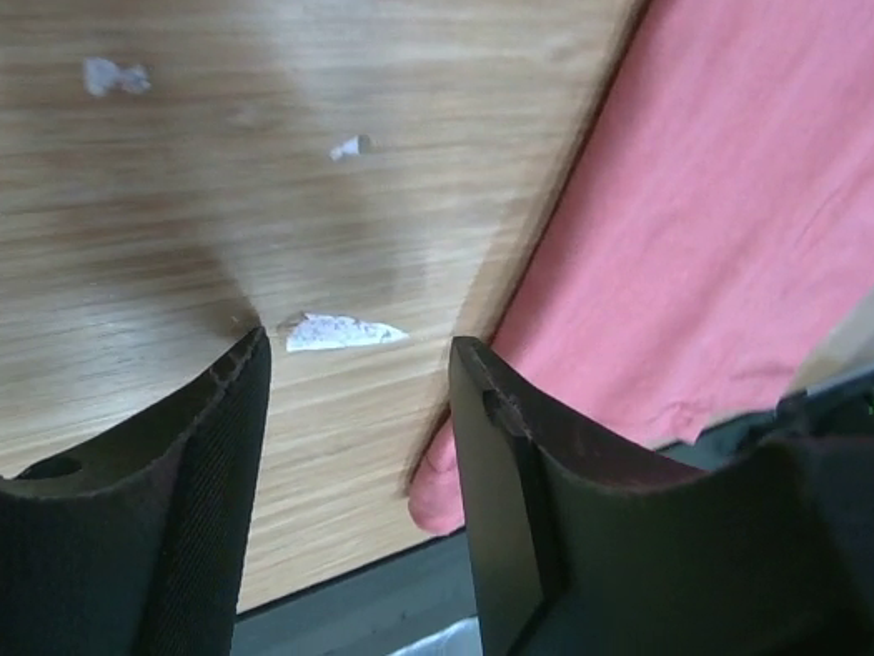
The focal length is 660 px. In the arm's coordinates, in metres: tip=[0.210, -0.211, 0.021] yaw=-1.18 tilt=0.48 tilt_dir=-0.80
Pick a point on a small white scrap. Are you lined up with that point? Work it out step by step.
Small white scrap: at (318, 332)
Where the gripper would land: (343, 309)
Error right in the image ≈ -0.006 m
Error up in the image ≈ -0.005 m
Image right, in the arm's axes = (cos(yaw), sin(yaw)) = (cos(-1.18), sin(-1.18)) = (0.381, -0.925)
Image up, in the arm's axes = (-sin(yaw), cos(yaw)) = (0.925, 0.381)
Move = error right × image right + error up × image up = -0.006 × (0.381, -0.925) + (-0.005) × (0.925, 0.381) = (-0.007, 0.004) m
Goal = tip + move = (0.210, -0.211) + (-0.007, 0.004) = (0.203, -0.207) m
Length of the move = √((-0.007)² + 0.004²) = 0.008 m
Lined up (within 0.02 m)? 0.008 < 0.02, so yes
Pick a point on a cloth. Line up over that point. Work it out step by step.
Cloth: at (729, 215)
Where the gripper would land: (343, 309)
Error right in the image ≈ 0.134 m
Error up in the image ≈ -0.013 m, after correcting for the viewing angle (in raw pixels, the point is above the landing spot)
Image right, in the arm's axes = (cos(yaw), sin(yaw)) = (cos(-1.18), sin(-1.18)) = (0.381, -0.925)
Image up, in the arm's axes = (-sin(yaw), cos(yaw)) = (0.925, 0.381)
Move = error right × image right + error up × image up = 0.134 × (0.381, -0.925) + (-0.013) × (0.925, 0.381) = (0.039, -0.129) m
Goal = tip + move = (0.210, -0.211) + (0.039, -0.129) = (0.249, -0.340) m
Length of the move = √(0.039² + (-0.129)²) = 0.135 m
Already lined up (within 0.02 m)? 0.135 ≥ 0.02, so no
